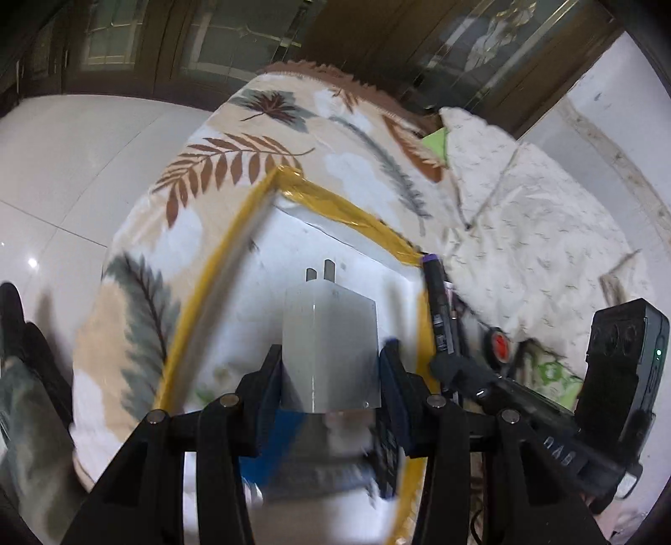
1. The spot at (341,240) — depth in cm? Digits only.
24.7
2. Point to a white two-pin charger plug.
(329,335)
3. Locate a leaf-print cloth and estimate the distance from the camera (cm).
(235,167), 22.9 centimeters
